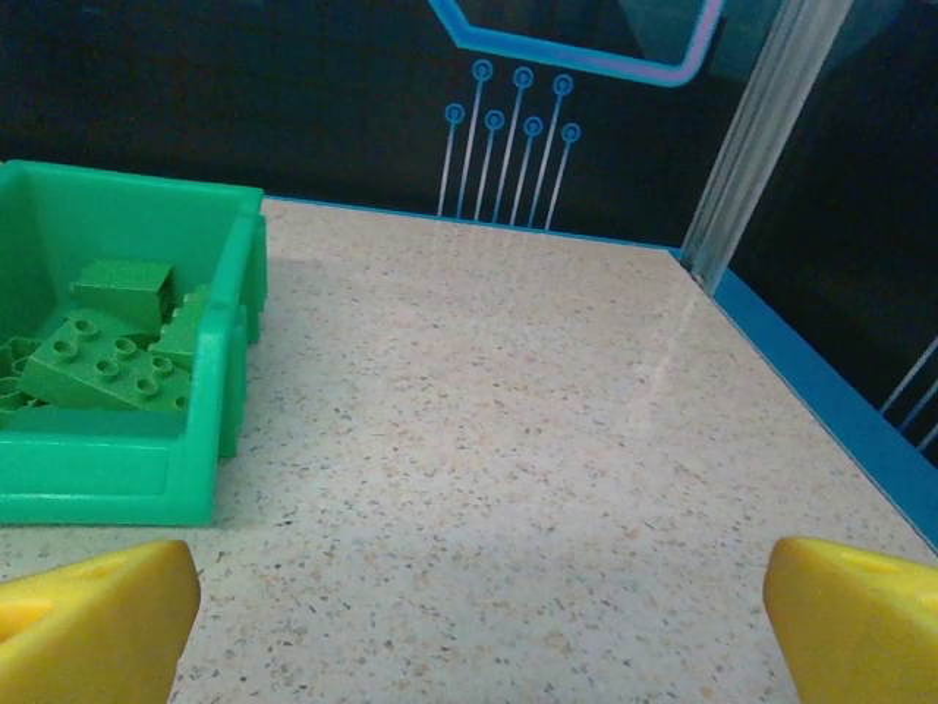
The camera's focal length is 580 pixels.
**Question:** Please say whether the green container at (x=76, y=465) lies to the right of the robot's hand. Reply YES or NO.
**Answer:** NO

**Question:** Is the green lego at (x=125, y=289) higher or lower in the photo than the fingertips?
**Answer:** The green lego at (x=125, y=289) is higher in the photo.

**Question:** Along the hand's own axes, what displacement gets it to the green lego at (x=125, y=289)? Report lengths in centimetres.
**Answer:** The TCP reaches the green lego at (x=125, y=289) after a tool-frame translation of 17.6 cm left, 2.4 cm down and 20.3 cm forward.

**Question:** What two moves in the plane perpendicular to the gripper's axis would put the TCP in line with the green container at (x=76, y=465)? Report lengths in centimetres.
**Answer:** The sideways and vertical offset from the gripper's axis to the green container at (x=76, y=465) is 13.1 cm left and 4.2 cm down.

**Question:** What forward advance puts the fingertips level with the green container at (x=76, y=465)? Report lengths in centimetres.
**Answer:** The fingertips would draw level with the green container at (x=76, y=465) after a forward move of 8.3 cm.

